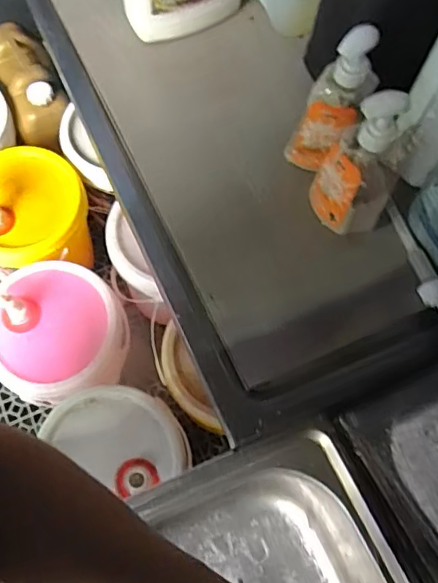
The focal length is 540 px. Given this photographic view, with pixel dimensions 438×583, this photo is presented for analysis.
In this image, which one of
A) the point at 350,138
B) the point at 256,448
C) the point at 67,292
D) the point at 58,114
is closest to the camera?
the point at 350,138

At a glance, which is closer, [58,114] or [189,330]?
[189,330]

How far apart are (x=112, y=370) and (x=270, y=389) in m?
0.63

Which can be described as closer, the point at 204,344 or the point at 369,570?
the point at 204,344

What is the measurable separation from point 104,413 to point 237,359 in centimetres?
49.5

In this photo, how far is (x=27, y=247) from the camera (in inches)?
46.42

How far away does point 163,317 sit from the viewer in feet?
4.03

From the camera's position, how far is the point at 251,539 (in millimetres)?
808

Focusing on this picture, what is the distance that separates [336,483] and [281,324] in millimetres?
202

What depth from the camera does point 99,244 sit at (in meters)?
1.53

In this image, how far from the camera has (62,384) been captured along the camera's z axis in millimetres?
1080

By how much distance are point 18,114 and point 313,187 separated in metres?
0.92

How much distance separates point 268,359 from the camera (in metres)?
0.68

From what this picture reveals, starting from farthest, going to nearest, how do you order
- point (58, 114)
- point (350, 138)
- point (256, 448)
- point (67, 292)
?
point (58, 114) > point (67, 292) > point (256, 448) > point (350, 138)

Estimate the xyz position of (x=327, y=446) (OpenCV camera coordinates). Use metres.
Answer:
(0.129, 0.190, 0.689)

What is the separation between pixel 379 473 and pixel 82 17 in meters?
0.83

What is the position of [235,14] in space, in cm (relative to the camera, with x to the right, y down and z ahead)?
(2.4, -44.4, 87.3)

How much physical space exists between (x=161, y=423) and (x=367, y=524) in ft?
1.62

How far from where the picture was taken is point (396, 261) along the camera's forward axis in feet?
2.34

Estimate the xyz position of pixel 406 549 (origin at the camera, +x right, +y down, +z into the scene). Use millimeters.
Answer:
(208, 293, 655)

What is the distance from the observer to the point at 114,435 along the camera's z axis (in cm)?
105.2

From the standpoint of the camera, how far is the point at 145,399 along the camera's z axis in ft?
3.56

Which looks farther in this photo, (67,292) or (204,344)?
(67,292)
